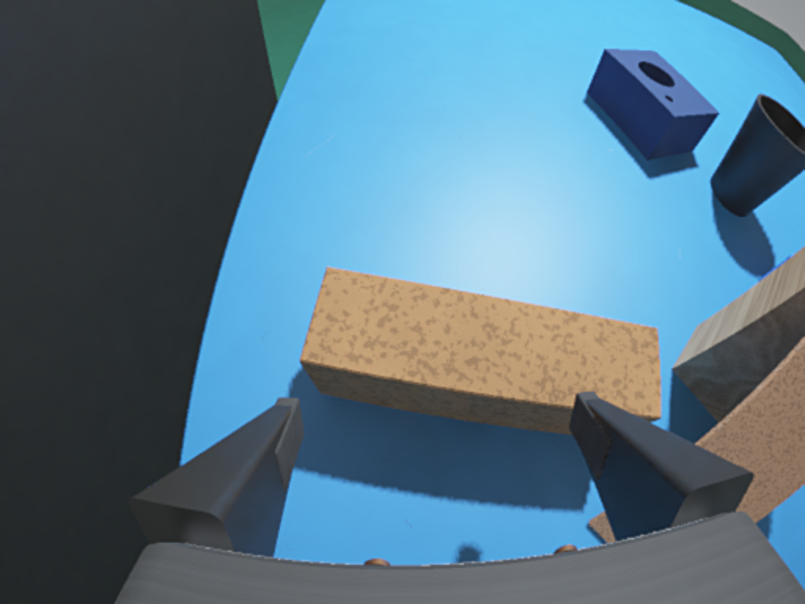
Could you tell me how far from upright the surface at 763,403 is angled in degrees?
42
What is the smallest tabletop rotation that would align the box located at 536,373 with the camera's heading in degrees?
84
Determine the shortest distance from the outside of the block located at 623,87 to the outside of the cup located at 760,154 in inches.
1.0
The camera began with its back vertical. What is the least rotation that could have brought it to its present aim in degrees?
64
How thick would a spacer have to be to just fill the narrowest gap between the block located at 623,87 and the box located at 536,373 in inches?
7.9
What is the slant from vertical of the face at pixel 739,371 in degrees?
0
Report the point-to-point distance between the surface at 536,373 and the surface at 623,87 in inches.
11.3
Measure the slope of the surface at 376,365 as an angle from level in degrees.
1
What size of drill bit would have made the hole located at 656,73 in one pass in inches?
1.5
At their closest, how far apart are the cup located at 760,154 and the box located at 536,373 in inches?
8.3
